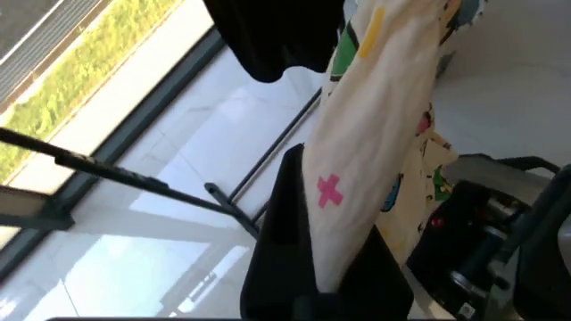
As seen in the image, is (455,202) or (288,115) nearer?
(455,202)

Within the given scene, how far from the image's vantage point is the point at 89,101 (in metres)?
2.778

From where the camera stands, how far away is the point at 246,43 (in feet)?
2.210

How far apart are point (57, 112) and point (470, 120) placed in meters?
3.191

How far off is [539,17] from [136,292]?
173.9cm

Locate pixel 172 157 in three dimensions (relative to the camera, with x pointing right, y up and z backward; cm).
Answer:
(-41.1, 1.4, -107.9)

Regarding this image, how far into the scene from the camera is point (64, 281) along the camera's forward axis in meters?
1.020

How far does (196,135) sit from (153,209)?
30.8cm

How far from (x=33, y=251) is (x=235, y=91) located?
37.76 inches

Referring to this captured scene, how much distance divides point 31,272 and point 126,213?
0.410 meters

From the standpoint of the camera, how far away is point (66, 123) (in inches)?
107.95

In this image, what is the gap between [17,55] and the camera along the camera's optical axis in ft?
7.616

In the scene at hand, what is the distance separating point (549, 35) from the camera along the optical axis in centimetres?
106.4

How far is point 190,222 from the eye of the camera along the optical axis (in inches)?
39.39

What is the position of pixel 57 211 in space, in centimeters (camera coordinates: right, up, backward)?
(-80.7, -18.2, -103.5)

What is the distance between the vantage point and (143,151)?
1.106m

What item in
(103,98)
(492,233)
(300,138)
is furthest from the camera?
(103,98)

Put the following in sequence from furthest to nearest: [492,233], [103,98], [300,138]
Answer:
[103,98]
[300,138]
[492,233]

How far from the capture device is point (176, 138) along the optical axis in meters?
1.095

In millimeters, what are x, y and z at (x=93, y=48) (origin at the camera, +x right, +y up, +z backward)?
(-1705, 1008, -2597)

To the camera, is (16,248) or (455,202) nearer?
(455,202)

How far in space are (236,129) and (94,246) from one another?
0.659m

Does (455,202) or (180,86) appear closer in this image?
(455,202)
